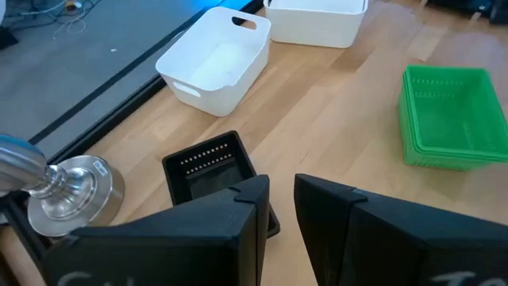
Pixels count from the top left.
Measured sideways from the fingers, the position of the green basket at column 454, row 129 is 30.8 cm right.
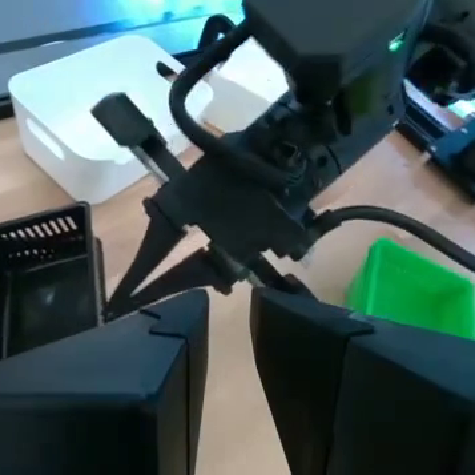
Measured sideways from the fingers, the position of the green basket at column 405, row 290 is 23.4 cm right.
